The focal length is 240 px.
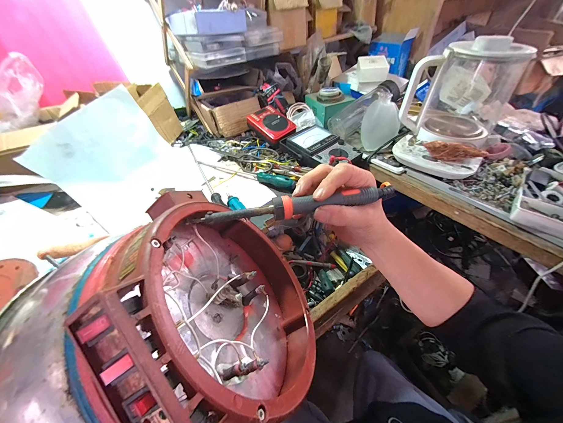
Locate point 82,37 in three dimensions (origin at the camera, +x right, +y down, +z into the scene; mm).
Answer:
(-554, -484, 661)

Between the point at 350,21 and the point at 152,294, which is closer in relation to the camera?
the point at 152,294

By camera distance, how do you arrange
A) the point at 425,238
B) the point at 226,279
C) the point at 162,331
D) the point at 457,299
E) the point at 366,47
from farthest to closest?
1. the point at 366,47
2. the point at 425,238
3. the point at 457,299
4. the point at 226,279
5. the point at 162,331

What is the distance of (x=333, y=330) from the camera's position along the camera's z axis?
1.068 meters

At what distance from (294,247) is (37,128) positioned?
67.2cm

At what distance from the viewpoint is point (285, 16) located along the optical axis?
0.661 m

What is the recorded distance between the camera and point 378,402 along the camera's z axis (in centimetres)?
51.5

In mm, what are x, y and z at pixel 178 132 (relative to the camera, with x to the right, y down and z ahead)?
(-312, -239, 717)

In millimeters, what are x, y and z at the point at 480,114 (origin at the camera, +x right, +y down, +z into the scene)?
(490, -239, 583)

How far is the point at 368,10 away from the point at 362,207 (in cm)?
93.0

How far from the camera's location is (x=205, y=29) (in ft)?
1.732

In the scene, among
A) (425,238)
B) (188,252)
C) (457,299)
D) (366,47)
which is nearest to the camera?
(188,252)

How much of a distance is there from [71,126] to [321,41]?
74.8 centimetres

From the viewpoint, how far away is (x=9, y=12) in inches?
21.53

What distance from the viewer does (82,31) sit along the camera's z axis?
652mm

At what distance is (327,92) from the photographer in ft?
2.227

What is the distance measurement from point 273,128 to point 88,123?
0.418 meters

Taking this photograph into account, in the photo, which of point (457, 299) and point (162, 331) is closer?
point (162, 331)

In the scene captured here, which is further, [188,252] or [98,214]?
[98,214]

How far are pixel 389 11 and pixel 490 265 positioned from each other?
0.930 meters

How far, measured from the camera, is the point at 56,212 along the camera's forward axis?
55.1cm

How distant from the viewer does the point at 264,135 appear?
0.639 metres

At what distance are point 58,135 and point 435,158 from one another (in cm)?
79.3
